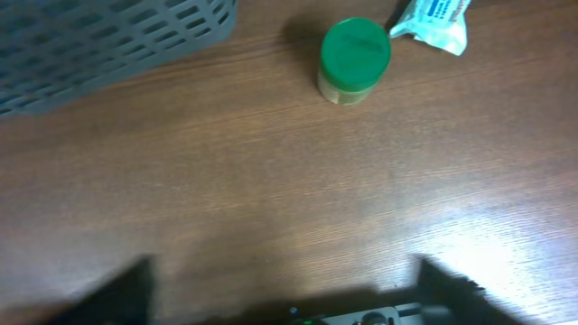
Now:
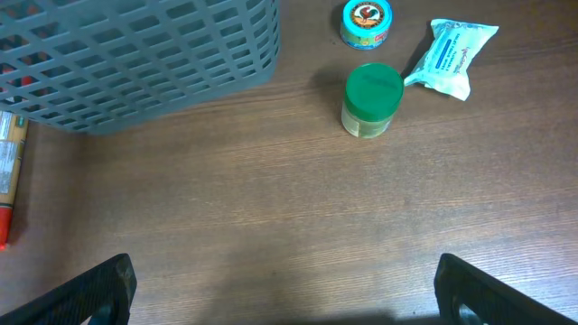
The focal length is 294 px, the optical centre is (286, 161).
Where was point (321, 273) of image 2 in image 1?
[302, 254]
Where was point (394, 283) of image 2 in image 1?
[376, 259]
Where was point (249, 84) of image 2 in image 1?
[206, 43]
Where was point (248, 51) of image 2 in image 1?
[196, 8]
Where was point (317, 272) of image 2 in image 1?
[298, 253]
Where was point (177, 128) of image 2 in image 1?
[127, 102]
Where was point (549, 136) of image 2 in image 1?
[547, 93]
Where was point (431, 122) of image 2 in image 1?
[419, 81]
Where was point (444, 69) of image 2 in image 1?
[438, 16]
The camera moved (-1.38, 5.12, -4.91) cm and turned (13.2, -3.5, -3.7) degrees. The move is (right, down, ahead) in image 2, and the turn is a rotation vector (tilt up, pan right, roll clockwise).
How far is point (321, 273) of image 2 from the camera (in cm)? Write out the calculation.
Same point in image 1: (302, 254)
Lens distortion: small
With the camera's turn undone = (302, 254) rotated by (-13.2, 3.5, 3.7) degrees = (314, 338)
Parallax in y = 338 − 273 = 65 px
Pixels from centre = 338 − 161 = 177 px
Depth = (focal length × move down − pixels from centre × move ahead) / parallax = (294 × 5.12 − 177 × (-4.91)) / 65 = (1505.28 − (-869.07)) / 65 = 2374.35 / 65 = 36.5 cm
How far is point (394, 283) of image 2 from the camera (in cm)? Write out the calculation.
Same point in image 1: (376, 259)
Lens distortion: small
With the camera's turn undone = (376, 259) rotated by (-13.2, 3.5, 3.7) degrees = (398, 353)
Parallax in y = 353 − 283 = 70 px
Pixels from centre = 353 − 161 = 192 px
Depth = (focal length × move down − pixels from centre × move ahead) / parallax = (294 × 5.12 − 192 × (-4.91)) / 70 = (1505.28 − (-942.72)) / 70 = 2448 / 70 = 35.0 cm
